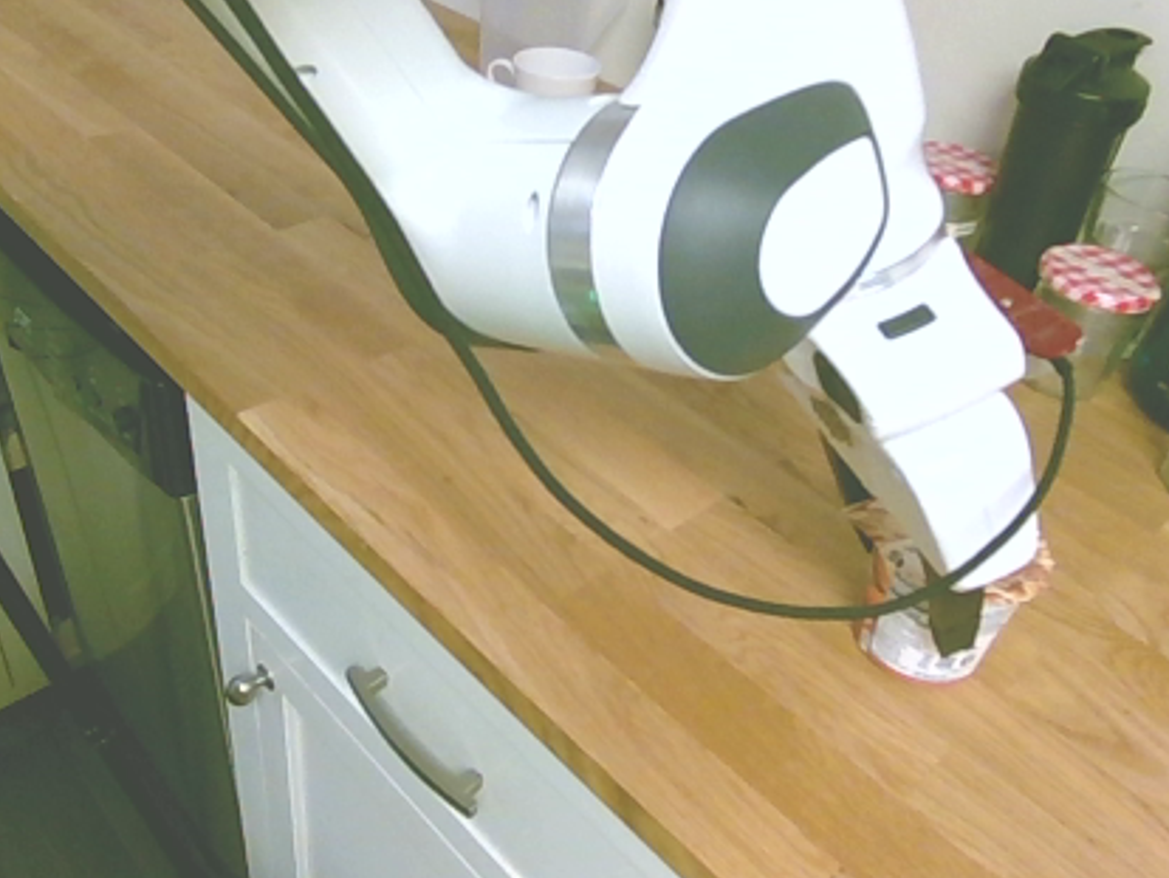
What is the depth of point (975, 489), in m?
0.410
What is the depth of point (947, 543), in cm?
41.8
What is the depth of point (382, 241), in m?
0.419
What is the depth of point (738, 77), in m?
0.347
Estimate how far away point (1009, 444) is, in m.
0.407
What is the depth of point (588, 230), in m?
0.349
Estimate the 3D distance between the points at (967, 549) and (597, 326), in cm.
17.3
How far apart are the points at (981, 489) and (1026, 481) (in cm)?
1.8
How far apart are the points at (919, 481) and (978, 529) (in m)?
0.033
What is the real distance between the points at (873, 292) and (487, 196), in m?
0.153
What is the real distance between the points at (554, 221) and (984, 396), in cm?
17.1
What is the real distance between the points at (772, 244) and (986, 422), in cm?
13.2
